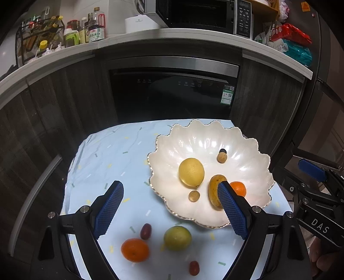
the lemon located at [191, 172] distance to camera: 25.1 centimeters
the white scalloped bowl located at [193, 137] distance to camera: 35.1 centimeters
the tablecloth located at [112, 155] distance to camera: 34.3 centimeters
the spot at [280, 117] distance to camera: 43.0 centimeters
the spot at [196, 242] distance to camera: 19.3 centimeters
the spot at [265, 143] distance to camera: 54.5 centimeters
